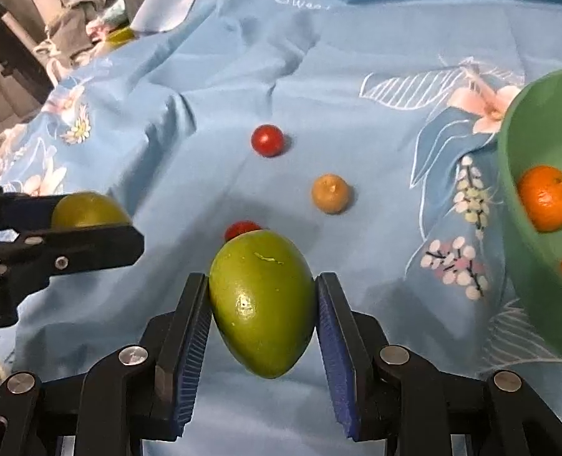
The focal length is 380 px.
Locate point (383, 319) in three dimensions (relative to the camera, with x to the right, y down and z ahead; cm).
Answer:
(5.7, 5.2, 20.5)

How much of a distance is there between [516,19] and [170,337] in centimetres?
50.1

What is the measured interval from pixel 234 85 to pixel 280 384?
0.916 ft

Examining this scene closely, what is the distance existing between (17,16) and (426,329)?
5.642 ft

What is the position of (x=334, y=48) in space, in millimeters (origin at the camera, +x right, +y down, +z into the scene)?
(62, -202, 401)

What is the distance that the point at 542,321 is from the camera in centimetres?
15.4

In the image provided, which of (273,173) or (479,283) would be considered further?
(273,173)

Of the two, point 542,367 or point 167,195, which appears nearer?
point 542,367

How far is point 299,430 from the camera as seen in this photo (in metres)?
0.153

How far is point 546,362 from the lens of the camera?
0.523 ft

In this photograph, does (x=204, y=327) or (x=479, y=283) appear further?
(x=479, y=283)

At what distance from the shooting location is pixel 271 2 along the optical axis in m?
0.515

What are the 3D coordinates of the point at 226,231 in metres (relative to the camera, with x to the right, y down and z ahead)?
(-0.037, 0.003, 0.258)

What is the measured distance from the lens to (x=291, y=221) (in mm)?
272

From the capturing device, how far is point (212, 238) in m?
0.280

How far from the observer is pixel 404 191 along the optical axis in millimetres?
261

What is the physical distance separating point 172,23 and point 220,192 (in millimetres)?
481

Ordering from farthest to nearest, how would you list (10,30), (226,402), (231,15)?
(10,30) → (231,15) → (226,402)

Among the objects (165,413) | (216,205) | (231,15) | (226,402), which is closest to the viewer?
(165,413)

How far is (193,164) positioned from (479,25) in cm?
36.8

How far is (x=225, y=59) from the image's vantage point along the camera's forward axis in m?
0.447

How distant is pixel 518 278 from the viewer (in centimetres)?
16.8

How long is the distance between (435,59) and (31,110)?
6.270ft
